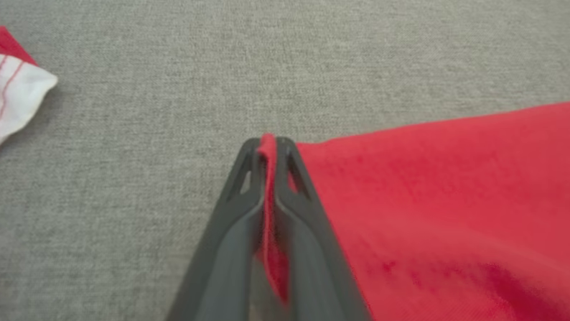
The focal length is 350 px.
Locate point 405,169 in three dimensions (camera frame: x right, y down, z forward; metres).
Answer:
(0.038, 0.003, 0.116)

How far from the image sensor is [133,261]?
0.307 ft

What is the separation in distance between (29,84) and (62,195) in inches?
1.51

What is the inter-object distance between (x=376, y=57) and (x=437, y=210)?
0.237 feet

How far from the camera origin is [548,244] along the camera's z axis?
109mm

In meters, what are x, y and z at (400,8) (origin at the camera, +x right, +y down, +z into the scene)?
(0.059, -0.077, 0.177)

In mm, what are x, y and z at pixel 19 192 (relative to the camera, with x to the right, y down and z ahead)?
(-79, 10, 98)

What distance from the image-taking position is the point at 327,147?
4.62 inches

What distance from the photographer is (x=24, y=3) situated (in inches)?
5.80

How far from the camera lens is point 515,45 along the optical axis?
169 millimetres

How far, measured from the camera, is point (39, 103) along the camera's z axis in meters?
0.105

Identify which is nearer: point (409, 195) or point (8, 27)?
point (409, 195)

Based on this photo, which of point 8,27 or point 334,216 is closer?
point 334,216

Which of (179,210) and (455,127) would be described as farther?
(455,127)

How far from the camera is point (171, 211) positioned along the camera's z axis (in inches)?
4.03

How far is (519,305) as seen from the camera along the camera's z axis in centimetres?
9.7

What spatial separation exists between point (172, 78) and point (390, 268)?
9.9 cm

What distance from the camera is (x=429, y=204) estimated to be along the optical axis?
0.367 ft

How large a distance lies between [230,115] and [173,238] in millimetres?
47

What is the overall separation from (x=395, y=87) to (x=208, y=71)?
0.075 meters
